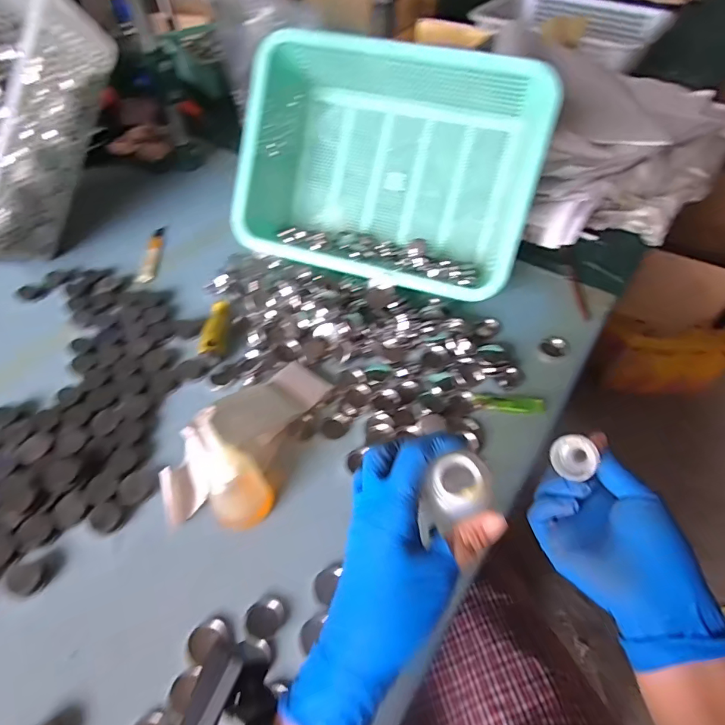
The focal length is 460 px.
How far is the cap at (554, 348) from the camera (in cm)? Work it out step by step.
Endpoints: (538, 347), (570, 347)
Real span ≈ 4.2 cm
Apparent span = 570 - 538 = 32 px
Depth = focal length × real span / apparent span = 460 × 4.2 / 32 = 60.4 cm
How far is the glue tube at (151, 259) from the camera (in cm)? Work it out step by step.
Endpoints: (163, 227), (142, 284)
Real span ≈ 9.9 cm
Apparent span = √((163 - 142)² + (284 - 227)²) = 61 px
Depth = focal length × real span / apparent span = 460 × 9.9 / 61 = 74.7 cm
